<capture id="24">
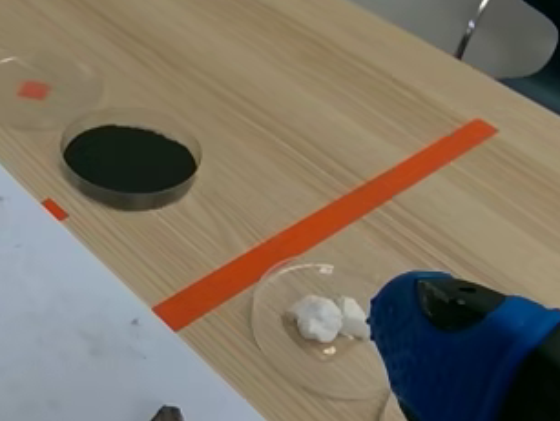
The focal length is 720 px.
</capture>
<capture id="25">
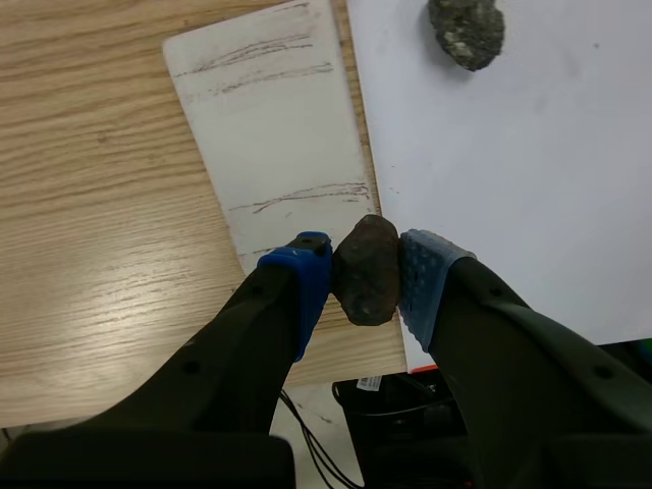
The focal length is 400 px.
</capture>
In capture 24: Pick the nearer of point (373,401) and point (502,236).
point (373,401)
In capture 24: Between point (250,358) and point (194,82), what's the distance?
roughly 25.2cm
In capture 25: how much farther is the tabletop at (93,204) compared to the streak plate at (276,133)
roughly 2.9cm
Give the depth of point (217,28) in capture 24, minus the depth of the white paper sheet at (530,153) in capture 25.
44.7cm
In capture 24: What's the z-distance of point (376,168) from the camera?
roughly 51.1cm
